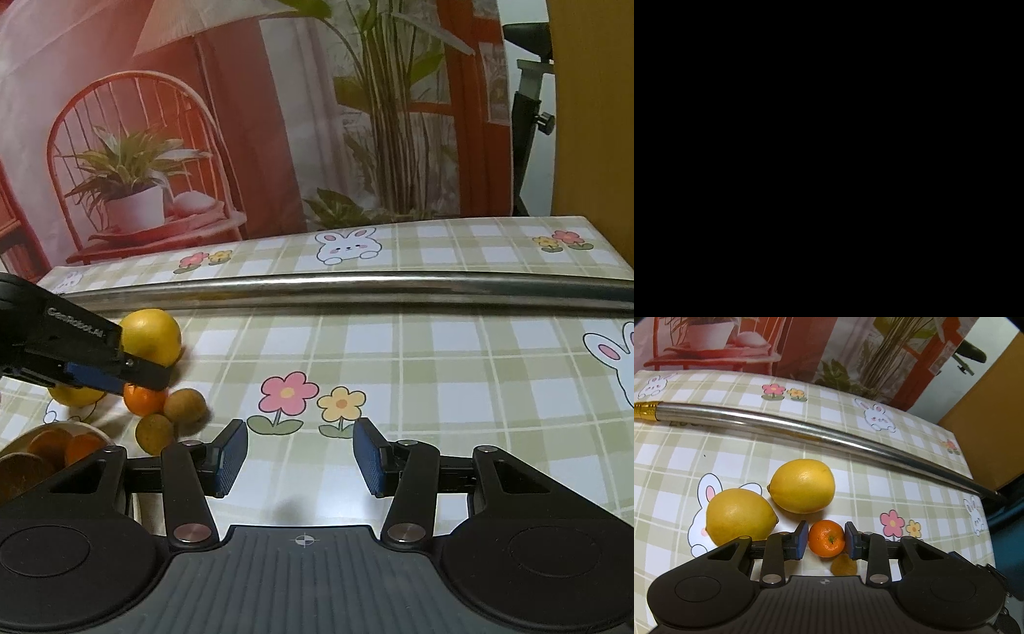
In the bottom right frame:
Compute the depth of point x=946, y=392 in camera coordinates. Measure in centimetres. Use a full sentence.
Point x=946, y=392 sits 67.3 centimetres from the camera.
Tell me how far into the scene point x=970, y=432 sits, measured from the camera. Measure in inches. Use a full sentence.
The distance between the lens and point x=970, y=432 is 15.9 inches.
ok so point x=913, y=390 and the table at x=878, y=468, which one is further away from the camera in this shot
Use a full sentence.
Of point x=913, y=390 and the table at x=878, y=468, the more remote from the camera is point x=913, y=390.
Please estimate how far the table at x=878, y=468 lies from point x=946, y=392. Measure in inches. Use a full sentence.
Point x=946, y=392 lies at a distance from the table at x=878, y=468 of about 30.5 inches.
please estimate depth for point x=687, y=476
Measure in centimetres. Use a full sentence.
Along the camera's viewing axis, point x=687, y=476 is 14.6 centimetres out.
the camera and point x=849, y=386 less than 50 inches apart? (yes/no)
Yes.
